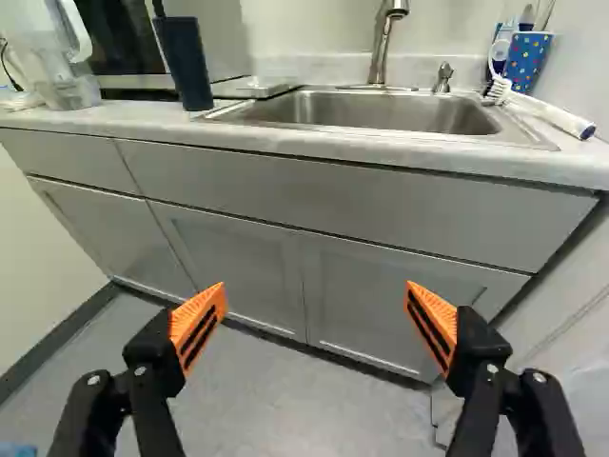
(1) How far is the grey cabinet fronts @ [381, 290] from me, looking through this camera?
A) 14.3 in B) 21.7 in
Solution: B)
(2) Distance of the surface at [548, 29] from the lens?
A) 21.0 in B) 32.9 in
Solution: A)
(3) the depth at the pale counter @ [314, 145]?
A) 6.9 in B) 14.9 in
Solution: B)
(4) Judging from the image, how far is the surface at [222, 220] from the pale counter @ [314, 145]?
A) 12.5 in B) 22.6 in
Solution: A)
